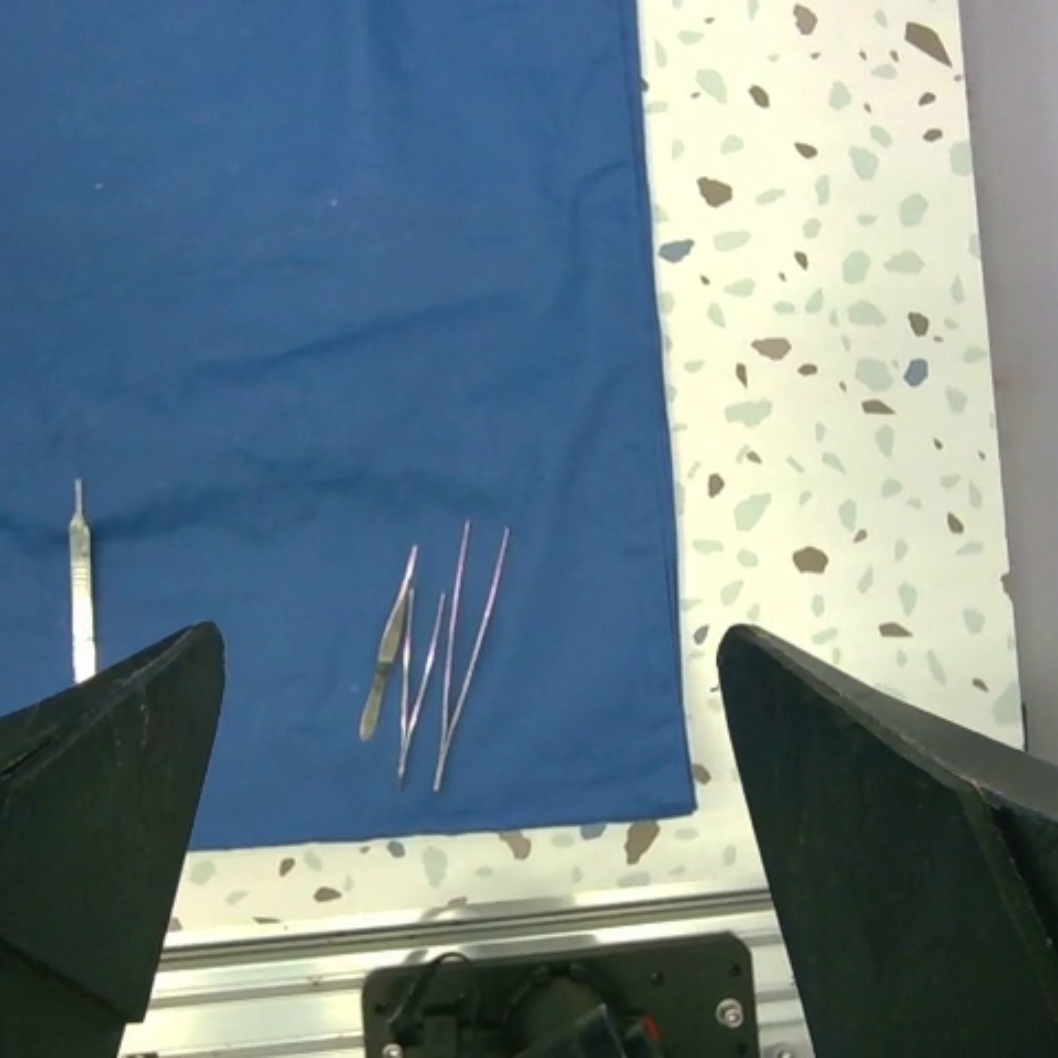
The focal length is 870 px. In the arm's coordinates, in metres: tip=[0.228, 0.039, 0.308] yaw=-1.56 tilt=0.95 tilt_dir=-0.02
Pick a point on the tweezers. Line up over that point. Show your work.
Tweezers: at (395, 629)
Going straight down, the gripper lands at: (452, 621)
Gap right in the picture: about -0.028 m
Gap up in the picture: about -0.004 m
Picture right, in the arm's axes = (cos(yaw), sin(yaw)) = (cos(-1.56), sin(-1.56)) = (0.011, -1.000)
Picture up, in the arm's axes = (-sin(yaw), cos(yaw)) = (1.000, 0.011)
Move = gap right * picture right + gap up * picture up = -0.028 * (0.011, -1.000) + (-0.004) * (1.000, 0.011) = (-0.004, 0.028) m
New position = tip + move = (0.228, 0.039) + (-0.004, 0.028) = (0.224, 0.067) m
Distance to move = sqrt((-0.004)^2 + 0.028^2) = 0.028 m
Lined up before moving (within 0.02 m)? 0.028 >= 0.02, so no
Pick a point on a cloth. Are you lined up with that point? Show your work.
Cloth: at (287, 274)
Going straight down, the gripper lands at: (452, 621)
Gap right in the picture: about -0.084 m
Gap up in the picture: about 0.175 m
Picture right, in the arm's axes = (cos(yaw), sin(yaw)) = (cos(-1.56), sin(-1.56)) = (0.011, -1.000)
Picture up, in the arm's axes = (-sin(yaw), cos(yaw)) = (1.000, 0.011)
Move = gap right * picture right + gap up * picture up = -0.084 * (0.011, -1.000) + 0.175 * (1.000, 0.011) = (0.174, 0.086) m
New position = tip + move = (0.228, 0.039) + (0.174, 0.086) = (0.402, 0.125) m
Distance to move = sqrt(0.174^2 + 0.086^2) = 0.194 m
Lined up (within 0.02 m)? 0.194 >= 0.02, so no
